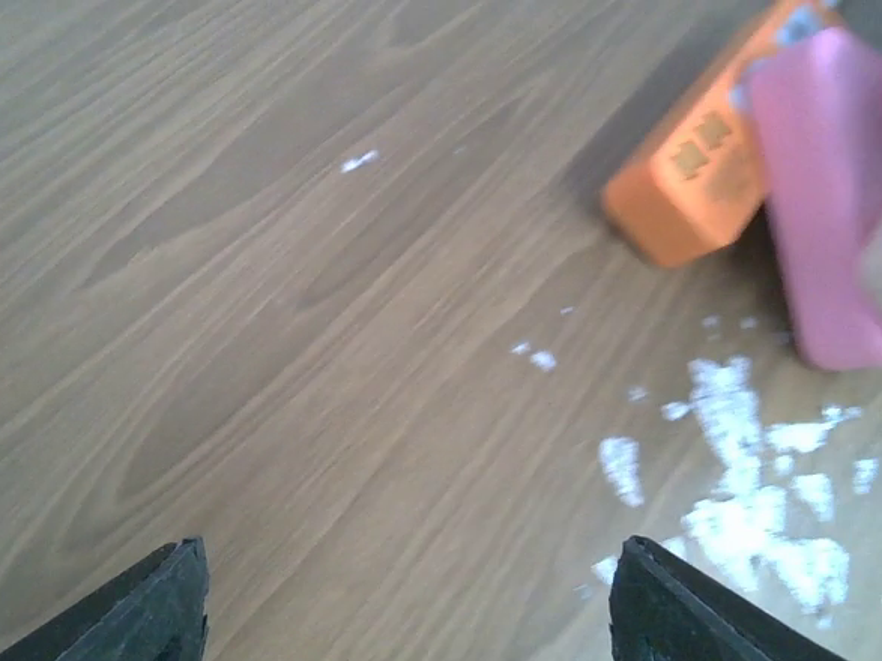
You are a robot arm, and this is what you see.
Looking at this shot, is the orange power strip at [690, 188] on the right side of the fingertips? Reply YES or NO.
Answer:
YES.
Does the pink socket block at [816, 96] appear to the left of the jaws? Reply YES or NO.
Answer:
NO.
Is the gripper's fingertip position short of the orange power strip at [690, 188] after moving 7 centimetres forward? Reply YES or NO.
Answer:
YES.
